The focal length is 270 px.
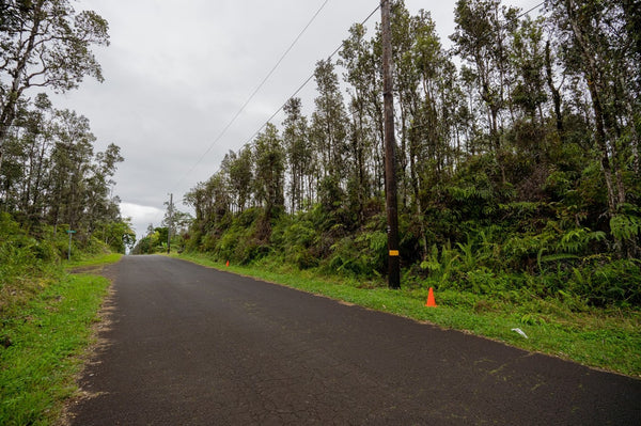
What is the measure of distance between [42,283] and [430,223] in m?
11.9

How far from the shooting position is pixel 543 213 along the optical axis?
7809 mm

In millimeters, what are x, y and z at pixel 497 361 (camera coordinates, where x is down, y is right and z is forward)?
(1827, 2175, 3305)

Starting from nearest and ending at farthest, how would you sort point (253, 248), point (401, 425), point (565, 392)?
1. point (401, 425)
2. point (565, 392)
3. point (253, 248)

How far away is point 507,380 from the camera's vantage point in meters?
2.82

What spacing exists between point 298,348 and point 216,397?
1413mm

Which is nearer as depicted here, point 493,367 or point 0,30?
point 493,367

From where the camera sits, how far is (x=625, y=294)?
518 cm

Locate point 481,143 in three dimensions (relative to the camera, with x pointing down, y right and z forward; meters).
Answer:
(-2.90, 6.71, 11.21)

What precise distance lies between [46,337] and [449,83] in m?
14.6

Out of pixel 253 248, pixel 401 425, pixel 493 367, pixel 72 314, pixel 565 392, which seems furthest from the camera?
pixel 253 248

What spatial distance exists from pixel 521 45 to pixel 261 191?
1621 cm

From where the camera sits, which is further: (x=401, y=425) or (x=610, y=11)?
(x=610, y=11)

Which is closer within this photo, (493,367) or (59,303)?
(493,367)

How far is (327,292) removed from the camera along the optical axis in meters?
8.16

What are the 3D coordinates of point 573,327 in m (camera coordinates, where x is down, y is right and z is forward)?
(1.91, 4.21, 4.48)

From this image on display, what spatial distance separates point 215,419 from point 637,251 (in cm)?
815

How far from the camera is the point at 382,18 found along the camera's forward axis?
827cm

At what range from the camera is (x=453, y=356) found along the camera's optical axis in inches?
137

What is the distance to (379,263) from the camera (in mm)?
9641

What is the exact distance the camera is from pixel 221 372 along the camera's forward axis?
3.12 m

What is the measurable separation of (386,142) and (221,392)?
7.37m

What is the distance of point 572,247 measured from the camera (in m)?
6.17
